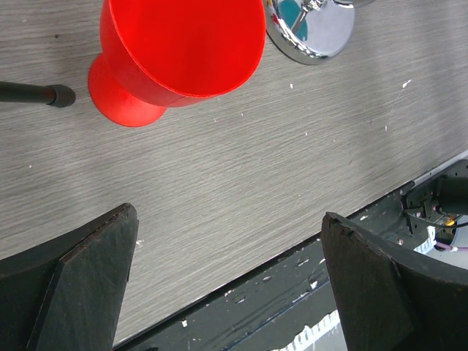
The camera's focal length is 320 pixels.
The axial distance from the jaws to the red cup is 0.13 meters.
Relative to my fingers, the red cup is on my left.
